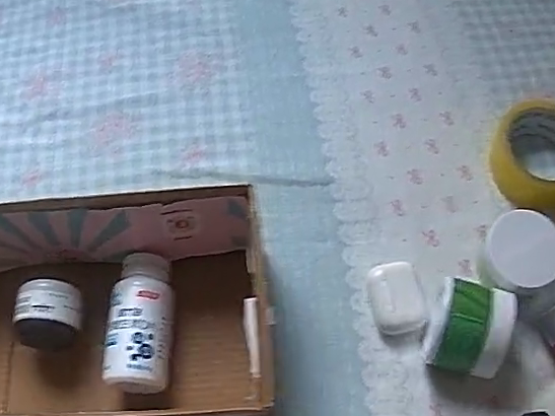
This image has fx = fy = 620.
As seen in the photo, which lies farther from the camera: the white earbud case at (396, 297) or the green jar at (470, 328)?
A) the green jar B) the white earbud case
B

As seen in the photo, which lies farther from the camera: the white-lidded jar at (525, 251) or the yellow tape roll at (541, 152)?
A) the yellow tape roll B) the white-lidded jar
A

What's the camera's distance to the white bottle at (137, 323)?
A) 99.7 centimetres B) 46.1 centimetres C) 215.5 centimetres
B

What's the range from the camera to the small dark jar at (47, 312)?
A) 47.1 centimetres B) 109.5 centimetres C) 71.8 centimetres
A

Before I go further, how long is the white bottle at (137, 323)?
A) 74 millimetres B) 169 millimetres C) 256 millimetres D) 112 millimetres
D

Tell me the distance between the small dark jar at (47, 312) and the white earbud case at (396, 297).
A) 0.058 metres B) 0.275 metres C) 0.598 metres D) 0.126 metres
B

